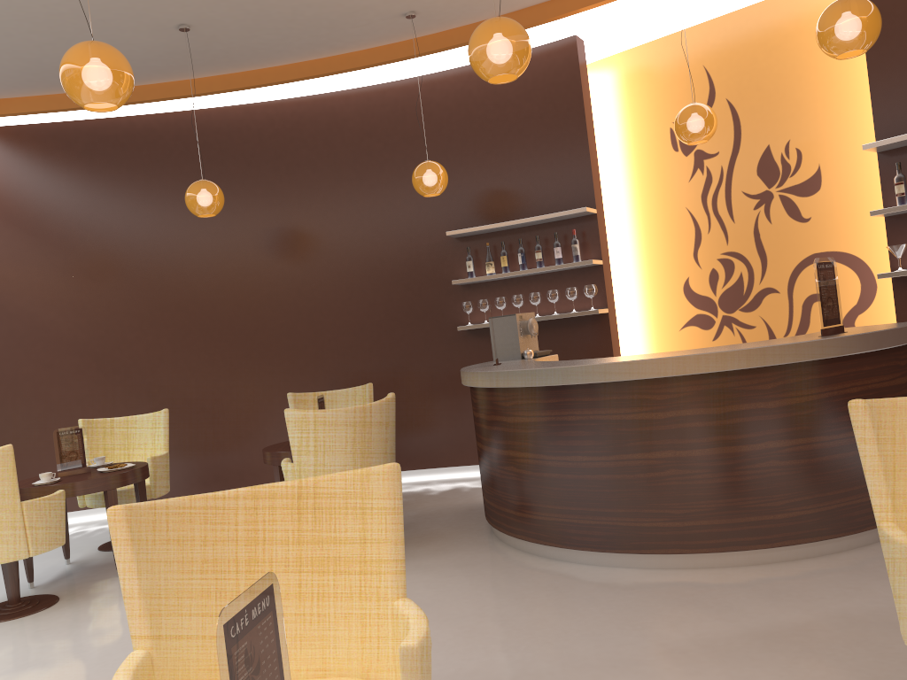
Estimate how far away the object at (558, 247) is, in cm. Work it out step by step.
Opposite edges: (555, 233), (559, 265)
Physical size: about 27.8 cm
Apparent size = sqrt((559 - 555)^2 + (265 - 233)^2) = 32 px
Focal length: about 790 px
Distance from the camera = focal length * physical size / apparent size = 790 * 27.8 / 32 = 686.3 cm
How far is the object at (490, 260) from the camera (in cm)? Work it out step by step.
Opposite edges: (486, 242), (491, 274)
Physical size: about 29.7 cm
Apparent size = sqrt((491 - 486)^2 + (274 - 242)^2) = 32 px
Distance from the camera = focal length * physical size / apparent size = 790 * 29.7 / 32 = 733.2 cm
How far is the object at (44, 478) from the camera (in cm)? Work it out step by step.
Opposite edges: (33, 483), (60, 479)
Physical size: about 17.8 cm
Apparent size = sqrt((60 - 33)^2 + (483 - 479)^2) = 27 px
Distance from the camera = focal length * physical size / apparent size = 790 * 17.8 / 27 = 520.8 cm
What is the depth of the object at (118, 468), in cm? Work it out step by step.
Opposite edges: (96, 468), (134, 466)
Physical size: about 26.3 cm
Apparent size = sqrt((134 - 96)^2 + (468 - 466)^2) = 38 px
Distance from the camera = focal length * physical size / apparent size = 790 * 26.3 / 38 = 546.8 cm
